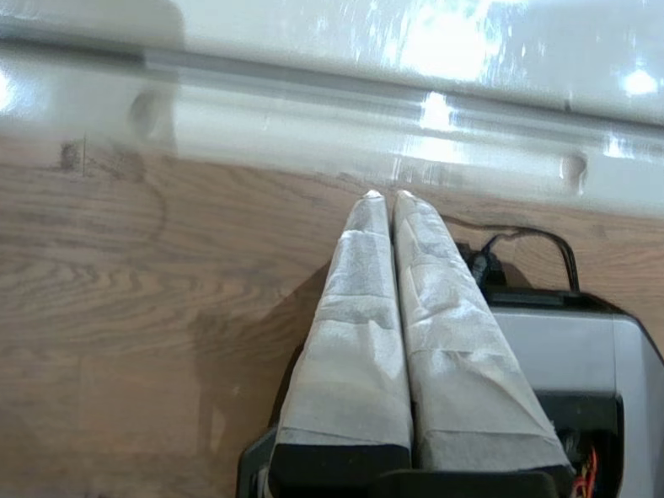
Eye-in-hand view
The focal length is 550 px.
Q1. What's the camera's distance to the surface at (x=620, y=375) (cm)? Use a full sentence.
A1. Judging by eye, the surface at (x=620, y=375) is 60.3 centimetres from the camera.

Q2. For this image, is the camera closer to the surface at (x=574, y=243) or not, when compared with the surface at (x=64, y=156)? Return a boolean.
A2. False

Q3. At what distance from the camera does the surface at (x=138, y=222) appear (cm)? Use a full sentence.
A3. Along the camera's viewing axis, the surface at (x=138, y=222) is 74.5 centimetres out.

